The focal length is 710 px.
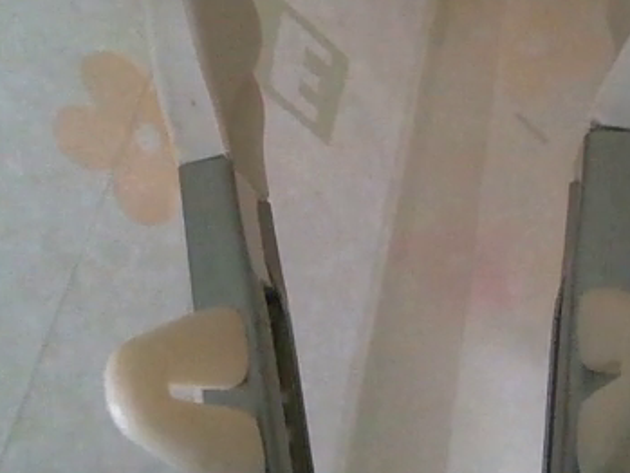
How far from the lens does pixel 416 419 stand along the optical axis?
0.654 feet

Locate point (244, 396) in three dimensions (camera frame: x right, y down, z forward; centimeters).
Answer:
(-0.7, 1.7, 7.6)

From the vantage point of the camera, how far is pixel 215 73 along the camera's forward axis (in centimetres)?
9.0

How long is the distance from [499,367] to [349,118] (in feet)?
0.33

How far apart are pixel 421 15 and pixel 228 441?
0.17 m

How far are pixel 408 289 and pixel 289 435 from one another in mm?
136

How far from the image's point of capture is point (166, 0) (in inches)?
3.52

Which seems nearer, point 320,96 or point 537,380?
point 537,380

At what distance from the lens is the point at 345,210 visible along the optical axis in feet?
0.77

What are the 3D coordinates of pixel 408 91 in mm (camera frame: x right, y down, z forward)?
(29, -45, 219)

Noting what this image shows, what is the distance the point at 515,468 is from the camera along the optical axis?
0.17 meters

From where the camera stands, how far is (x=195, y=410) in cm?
7.3

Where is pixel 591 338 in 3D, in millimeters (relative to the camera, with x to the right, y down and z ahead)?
(27, 10, 67)

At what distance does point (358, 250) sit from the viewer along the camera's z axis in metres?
0.23

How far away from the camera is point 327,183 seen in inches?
9.56

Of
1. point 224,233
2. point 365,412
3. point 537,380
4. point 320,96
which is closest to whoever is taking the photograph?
point 224,233

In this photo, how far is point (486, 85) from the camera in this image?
19.5 cm

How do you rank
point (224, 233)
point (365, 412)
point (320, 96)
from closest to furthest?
point (224, 233) → point (365, 412) → point (320, 96)

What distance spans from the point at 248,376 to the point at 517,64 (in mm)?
142

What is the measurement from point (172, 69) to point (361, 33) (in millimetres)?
159

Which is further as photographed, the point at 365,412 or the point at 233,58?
the point at 365,412

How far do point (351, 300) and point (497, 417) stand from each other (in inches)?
2.62

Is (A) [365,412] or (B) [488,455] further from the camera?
(A) [365,412]
